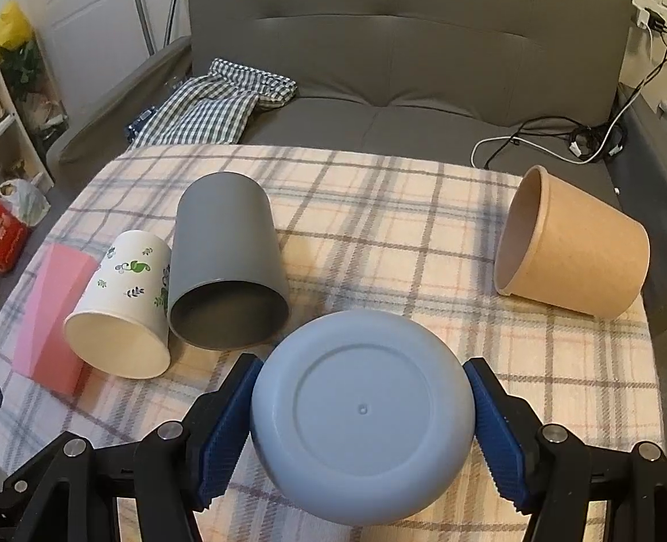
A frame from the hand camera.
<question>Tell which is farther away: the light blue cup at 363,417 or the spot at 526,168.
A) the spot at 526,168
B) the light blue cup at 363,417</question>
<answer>A</answer>
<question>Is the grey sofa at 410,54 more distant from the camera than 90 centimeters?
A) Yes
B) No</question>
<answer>B</answer>
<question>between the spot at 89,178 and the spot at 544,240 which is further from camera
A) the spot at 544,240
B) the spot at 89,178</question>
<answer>B</answer>
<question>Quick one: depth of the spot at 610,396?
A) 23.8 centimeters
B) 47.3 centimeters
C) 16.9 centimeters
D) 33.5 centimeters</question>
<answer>C</answer>
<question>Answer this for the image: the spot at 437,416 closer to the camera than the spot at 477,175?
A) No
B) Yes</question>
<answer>B</answer>
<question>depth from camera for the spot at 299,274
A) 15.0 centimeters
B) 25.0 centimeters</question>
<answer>B</answer>
